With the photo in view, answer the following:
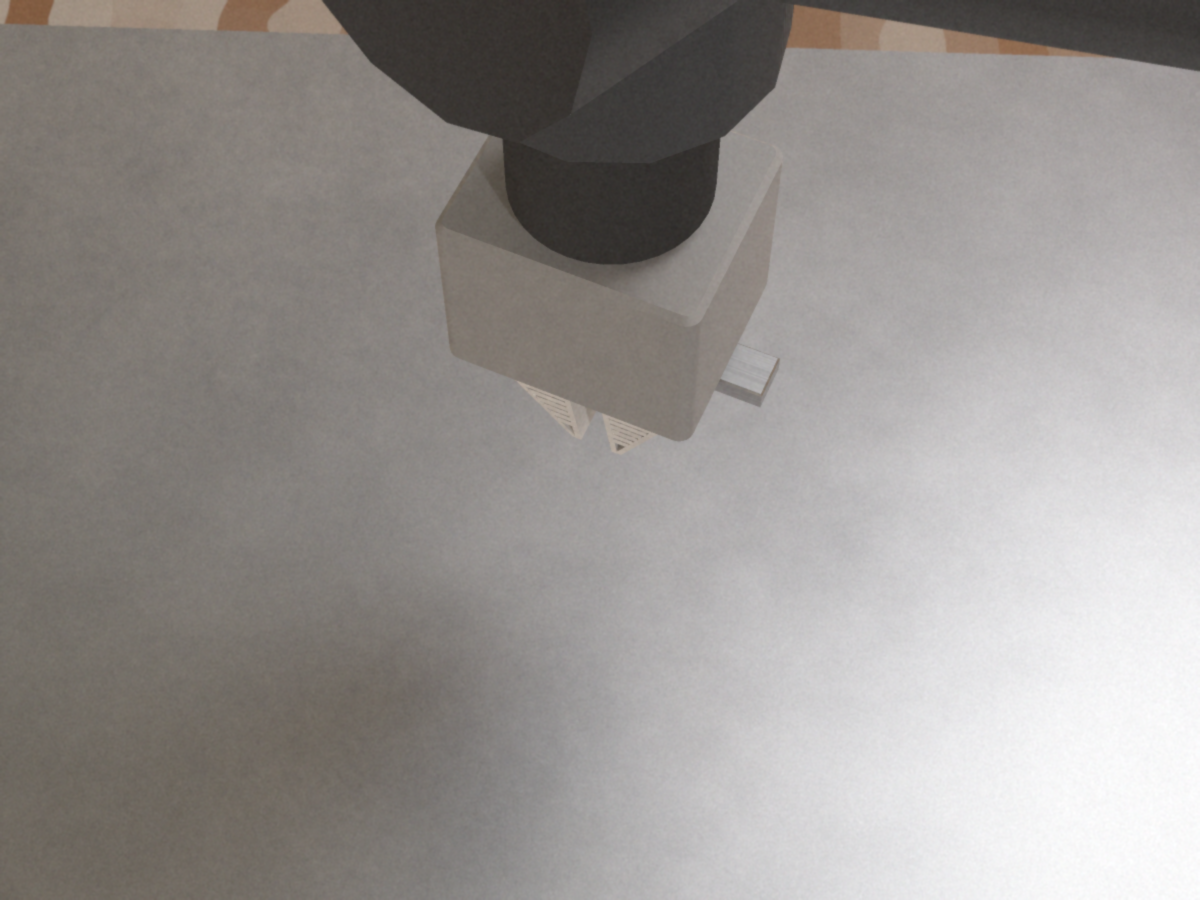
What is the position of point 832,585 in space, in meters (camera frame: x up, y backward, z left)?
(-0.043, -0.617, -0.073)

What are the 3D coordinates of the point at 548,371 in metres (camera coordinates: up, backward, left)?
(0.019, -0.486, 0.013)

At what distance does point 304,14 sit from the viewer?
200.1 cm

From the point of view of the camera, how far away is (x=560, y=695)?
593 millimetres

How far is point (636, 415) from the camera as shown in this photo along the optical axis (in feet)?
1.593

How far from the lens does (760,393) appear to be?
1.631ft

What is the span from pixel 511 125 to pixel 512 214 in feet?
0.358

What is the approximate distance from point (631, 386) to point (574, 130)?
0.332ft

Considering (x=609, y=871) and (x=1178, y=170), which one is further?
(x=1178, y=170)

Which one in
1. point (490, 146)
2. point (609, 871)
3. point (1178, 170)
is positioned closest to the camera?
point (490, 146)

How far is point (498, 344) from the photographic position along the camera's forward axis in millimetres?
486

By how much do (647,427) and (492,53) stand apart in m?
0.165

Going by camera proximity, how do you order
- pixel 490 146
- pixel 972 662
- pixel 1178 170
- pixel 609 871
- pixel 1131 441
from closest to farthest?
pixel 490 146, pixel 609 871, pixel 972 662, pixel 1131 441, pixel 1178 170

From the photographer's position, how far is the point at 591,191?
424mm

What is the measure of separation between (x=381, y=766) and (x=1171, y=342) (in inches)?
12.12

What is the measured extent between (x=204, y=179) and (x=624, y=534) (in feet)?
0.710

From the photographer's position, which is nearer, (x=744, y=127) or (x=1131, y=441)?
(x=1131, y=441)

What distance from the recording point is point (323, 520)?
2.065 feet

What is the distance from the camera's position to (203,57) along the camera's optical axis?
0.753 meters

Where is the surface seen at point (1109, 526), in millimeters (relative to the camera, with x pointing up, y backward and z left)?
(-25, -631, -164)

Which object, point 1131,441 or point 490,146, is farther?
point 1131,441

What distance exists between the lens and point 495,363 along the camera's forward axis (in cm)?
49.4

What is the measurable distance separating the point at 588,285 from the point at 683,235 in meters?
0.025
